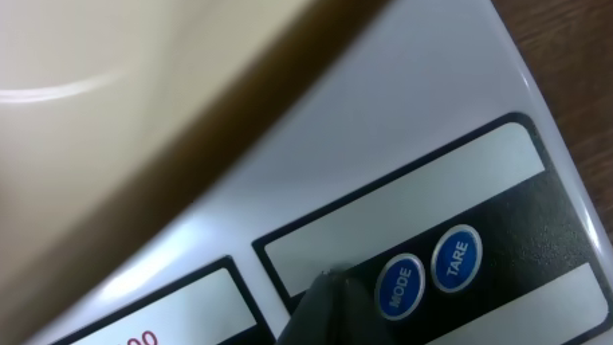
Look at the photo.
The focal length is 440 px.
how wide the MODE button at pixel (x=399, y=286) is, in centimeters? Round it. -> 1 cm
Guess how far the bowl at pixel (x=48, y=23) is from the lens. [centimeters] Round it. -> That's 9 cm.
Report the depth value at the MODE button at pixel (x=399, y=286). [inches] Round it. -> Approximately 4 in.
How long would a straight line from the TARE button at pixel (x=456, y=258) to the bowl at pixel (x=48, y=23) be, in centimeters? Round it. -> roughly 10 cm
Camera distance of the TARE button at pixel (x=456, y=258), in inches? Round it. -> Around 4 in.
